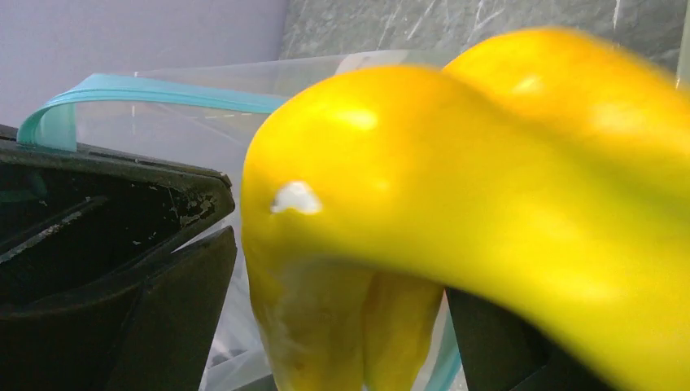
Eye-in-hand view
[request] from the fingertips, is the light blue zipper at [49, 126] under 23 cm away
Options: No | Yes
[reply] Yes
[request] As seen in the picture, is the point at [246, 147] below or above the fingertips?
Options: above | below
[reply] above
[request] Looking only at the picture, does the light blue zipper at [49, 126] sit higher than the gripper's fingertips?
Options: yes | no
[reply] yes
